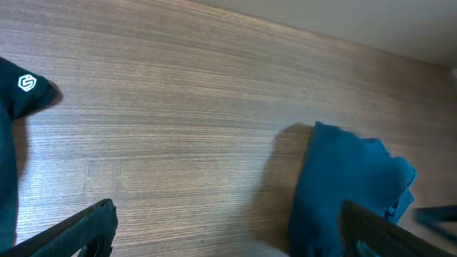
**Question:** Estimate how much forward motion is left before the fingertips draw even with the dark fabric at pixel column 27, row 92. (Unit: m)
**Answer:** That'd be 0.185 m.

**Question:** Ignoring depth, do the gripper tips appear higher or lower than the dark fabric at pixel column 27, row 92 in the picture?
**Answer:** The gripper tips are lower in the picture.

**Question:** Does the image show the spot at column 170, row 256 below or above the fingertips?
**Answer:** The spot at column 170, row 256 appears below the fingertips in the image.

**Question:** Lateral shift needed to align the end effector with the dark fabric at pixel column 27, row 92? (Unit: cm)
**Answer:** My estimate is 23.3 cm left.

